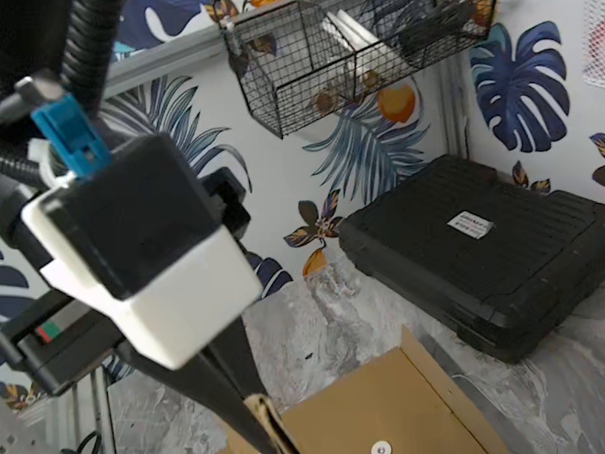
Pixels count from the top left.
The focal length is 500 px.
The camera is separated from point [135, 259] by 110 millimetres.
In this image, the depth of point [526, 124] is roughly 816 millimetres.
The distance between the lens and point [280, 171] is 866 millimetres.
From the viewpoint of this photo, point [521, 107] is 813 millimetres away.
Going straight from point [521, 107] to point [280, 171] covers 416 millimetres.
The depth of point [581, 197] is 714 millimetres.
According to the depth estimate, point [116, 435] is 735 millimetres from the camera.
